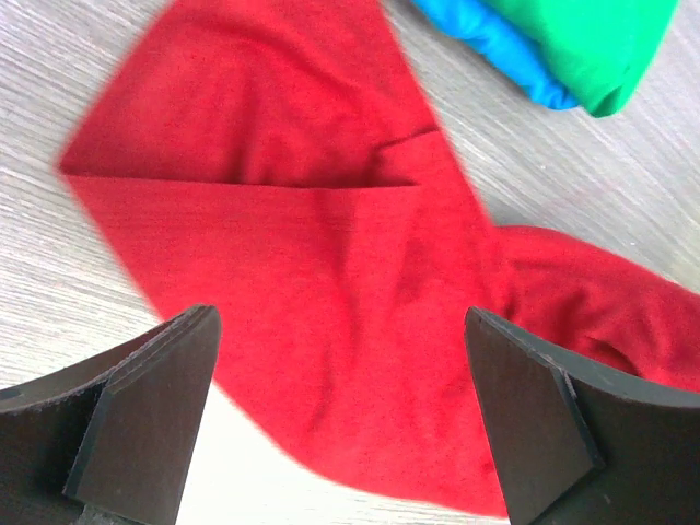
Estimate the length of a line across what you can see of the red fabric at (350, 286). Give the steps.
Actual size ≈ 21.0 cm
Edge pixels: (241, 406), (458, 169)
Apparent size = √((458 − 241)² + (406 − 169)²) = 321 px
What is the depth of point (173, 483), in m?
0.110
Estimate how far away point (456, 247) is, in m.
0.291
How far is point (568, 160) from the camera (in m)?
0.360
